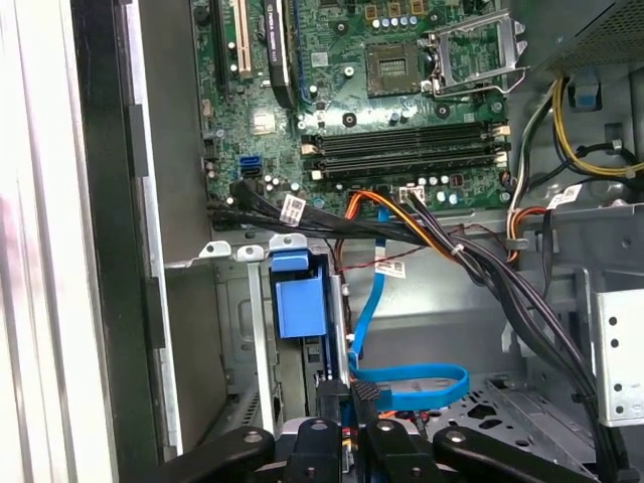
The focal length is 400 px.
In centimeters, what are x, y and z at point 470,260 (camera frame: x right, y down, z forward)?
(10.1, 0.9, 26.8)

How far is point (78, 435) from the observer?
1.170 feet

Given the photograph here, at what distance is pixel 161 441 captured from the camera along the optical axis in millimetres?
177

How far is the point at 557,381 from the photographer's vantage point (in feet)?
0.941

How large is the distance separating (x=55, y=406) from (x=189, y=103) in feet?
0.966

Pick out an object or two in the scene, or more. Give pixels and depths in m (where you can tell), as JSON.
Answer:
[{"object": "flat blue data cable", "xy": [415, 400]}, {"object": "blue plastic carrier", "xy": [300, 301], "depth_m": 0.186}]

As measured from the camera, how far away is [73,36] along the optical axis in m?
0.170

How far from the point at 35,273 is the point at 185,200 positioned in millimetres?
195

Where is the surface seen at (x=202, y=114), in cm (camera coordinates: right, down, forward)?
(-9.7, -10.9, 32.6)

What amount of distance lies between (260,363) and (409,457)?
0.107 meters

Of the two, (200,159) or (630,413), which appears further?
(200,159)

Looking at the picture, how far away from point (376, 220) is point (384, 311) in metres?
0.102

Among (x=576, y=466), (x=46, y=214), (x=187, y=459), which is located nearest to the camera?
(x=187, y=459)

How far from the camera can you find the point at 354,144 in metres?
0.319

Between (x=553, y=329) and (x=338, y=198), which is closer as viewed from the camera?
(x=553, y=329)

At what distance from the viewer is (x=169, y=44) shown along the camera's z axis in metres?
0.265

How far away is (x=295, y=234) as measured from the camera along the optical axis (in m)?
0.185

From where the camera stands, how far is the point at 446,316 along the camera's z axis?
1.131ft
